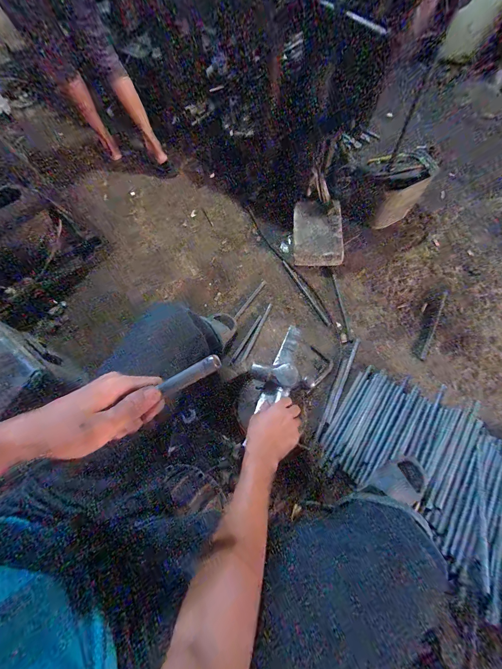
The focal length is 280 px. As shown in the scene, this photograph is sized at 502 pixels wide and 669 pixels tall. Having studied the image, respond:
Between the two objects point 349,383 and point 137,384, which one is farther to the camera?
point 349,383

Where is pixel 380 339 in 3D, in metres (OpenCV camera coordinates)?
(0.489, 0.019, 1.045)

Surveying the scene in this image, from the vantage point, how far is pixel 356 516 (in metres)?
0.618

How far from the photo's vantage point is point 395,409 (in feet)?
2.955

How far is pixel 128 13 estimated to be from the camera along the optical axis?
1064 mm

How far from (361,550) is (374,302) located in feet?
2.792

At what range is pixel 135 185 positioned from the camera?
1326 millimetres

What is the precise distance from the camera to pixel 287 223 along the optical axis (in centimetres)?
122.8

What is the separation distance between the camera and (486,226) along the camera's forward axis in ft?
4.186

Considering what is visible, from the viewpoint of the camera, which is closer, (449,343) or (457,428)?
(457,428)

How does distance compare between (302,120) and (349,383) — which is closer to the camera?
(349,383)

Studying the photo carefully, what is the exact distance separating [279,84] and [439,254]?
38.16 inches

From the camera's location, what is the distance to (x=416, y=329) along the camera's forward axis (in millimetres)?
1082

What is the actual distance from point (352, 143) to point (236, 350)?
964mm

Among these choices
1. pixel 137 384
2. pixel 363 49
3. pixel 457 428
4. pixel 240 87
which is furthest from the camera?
pixel 240 87

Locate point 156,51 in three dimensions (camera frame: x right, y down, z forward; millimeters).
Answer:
(-382, -1144, 1117)

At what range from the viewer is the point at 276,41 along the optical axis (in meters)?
0.975

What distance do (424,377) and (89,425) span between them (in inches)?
41.11

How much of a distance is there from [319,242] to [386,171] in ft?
1.385

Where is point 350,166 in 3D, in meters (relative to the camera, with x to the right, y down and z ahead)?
(0.421, -0.710, 1.166)

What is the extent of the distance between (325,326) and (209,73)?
1107 mm

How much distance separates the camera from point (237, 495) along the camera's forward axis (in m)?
0.389

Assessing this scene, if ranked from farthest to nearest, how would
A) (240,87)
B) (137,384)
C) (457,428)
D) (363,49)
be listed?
(240,87), (363,49), (457,428), (137,384)
